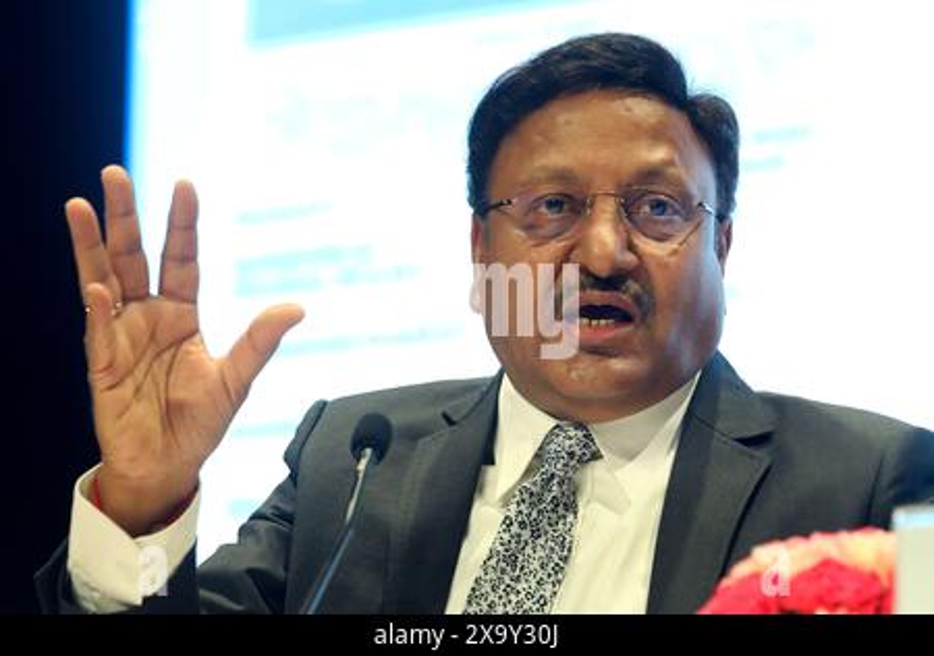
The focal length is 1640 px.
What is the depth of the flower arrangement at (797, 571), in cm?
177.7
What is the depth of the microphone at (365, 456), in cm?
230.3
